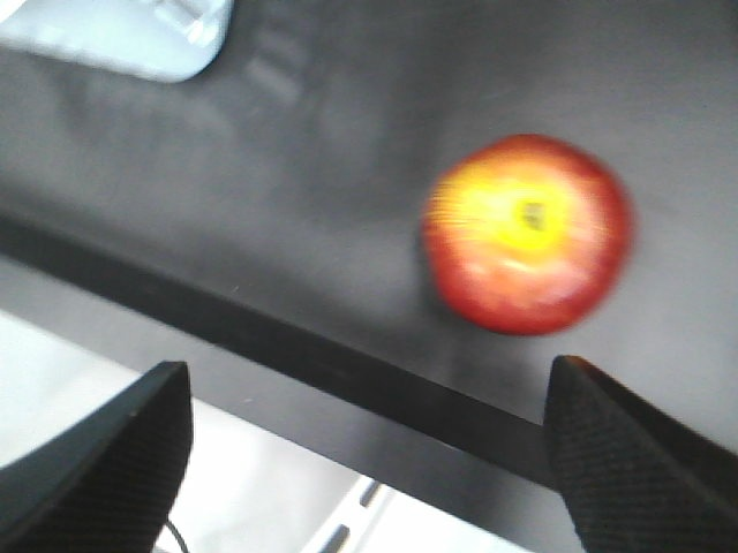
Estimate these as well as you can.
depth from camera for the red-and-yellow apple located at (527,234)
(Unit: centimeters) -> roughly 19.7 centimeters
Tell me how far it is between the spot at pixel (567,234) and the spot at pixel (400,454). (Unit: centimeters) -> roughly 9.7 centimeters
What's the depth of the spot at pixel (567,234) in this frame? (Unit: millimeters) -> roughly 193 millimeters
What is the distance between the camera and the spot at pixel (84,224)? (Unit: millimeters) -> roughly 297 millimeters
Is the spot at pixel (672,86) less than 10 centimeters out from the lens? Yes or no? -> no
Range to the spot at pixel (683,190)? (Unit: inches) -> roughly 9.2 inches
